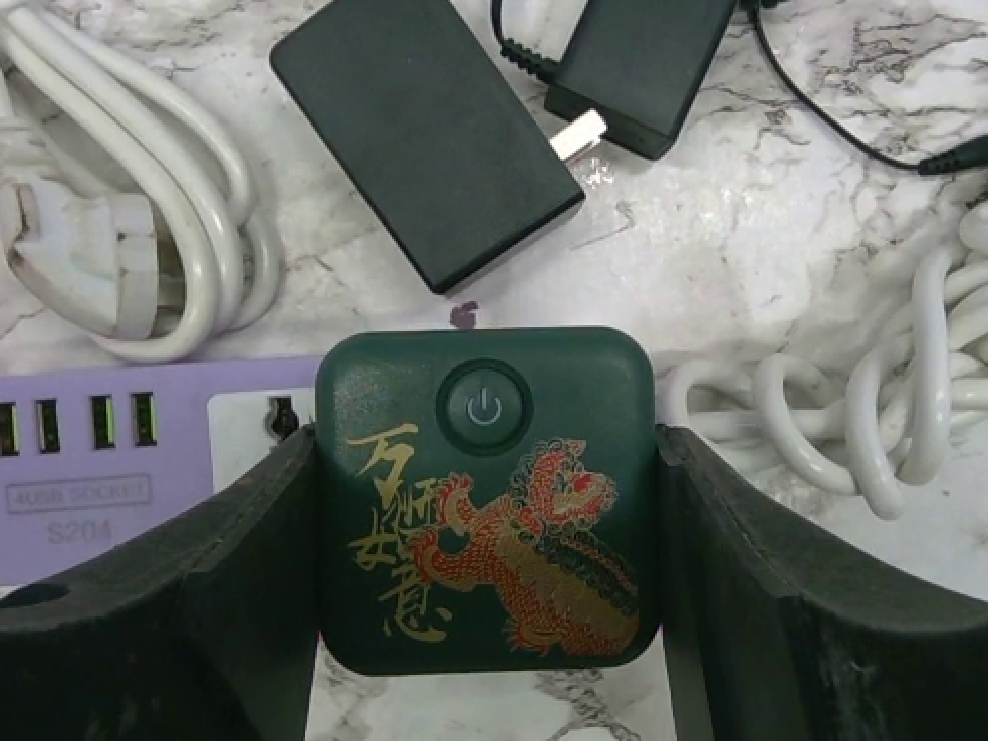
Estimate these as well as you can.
Question: Does the right side of the frame lie nearer to the purple power strip at column 33, row 513 than the left side does?
A: yes
B: no
Answer: B

Question: Suppose the wrist-camera picture is spun 180 degrees. Of the white plug at column 85, row 252 or the purple power strip at column 33, row 513, which ends up closer to the image's bottom?
A: the purple power strip
B: the white plug
Answer: B

